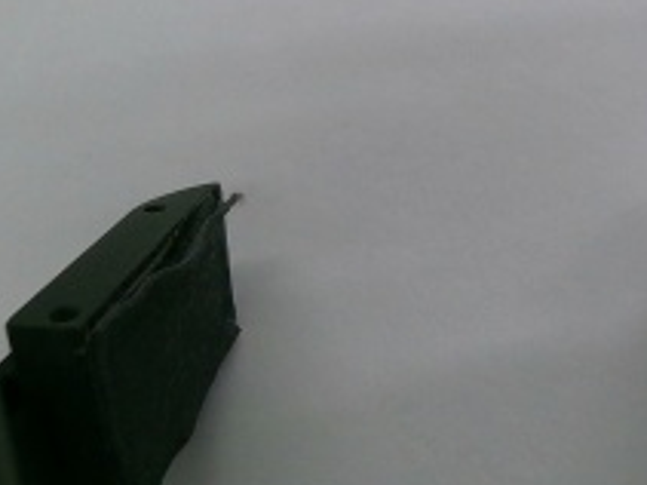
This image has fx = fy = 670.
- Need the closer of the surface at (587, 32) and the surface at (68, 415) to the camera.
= surface at (68, 415)
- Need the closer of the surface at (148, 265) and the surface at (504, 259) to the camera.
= surface at (148, 265)
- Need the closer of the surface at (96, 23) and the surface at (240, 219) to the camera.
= surface at (240, 219)
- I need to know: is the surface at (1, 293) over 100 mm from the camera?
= Yes.
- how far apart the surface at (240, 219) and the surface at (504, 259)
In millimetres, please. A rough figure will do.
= 58
